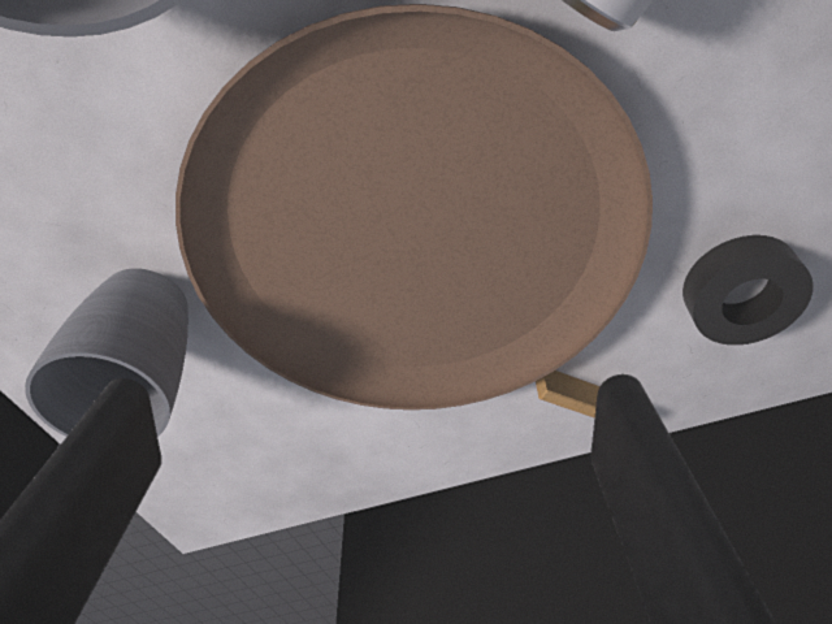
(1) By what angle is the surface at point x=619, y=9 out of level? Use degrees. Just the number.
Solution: 24
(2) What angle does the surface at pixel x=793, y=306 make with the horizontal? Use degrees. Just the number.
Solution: 0
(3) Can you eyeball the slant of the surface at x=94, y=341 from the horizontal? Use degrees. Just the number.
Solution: 89
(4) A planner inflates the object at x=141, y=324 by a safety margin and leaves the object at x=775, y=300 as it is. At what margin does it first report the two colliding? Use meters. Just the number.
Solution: 0.27
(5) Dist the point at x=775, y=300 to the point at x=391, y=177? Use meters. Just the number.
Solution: 0.22
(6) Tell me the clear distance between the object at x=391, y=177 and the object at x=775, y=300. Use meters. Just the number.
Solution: 0.04
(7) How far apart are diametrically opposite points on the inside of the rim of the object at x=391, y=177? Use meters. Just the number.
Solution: 0.23
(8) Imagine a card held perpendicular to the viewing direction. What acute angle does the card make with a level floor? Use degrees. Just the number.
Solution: 39
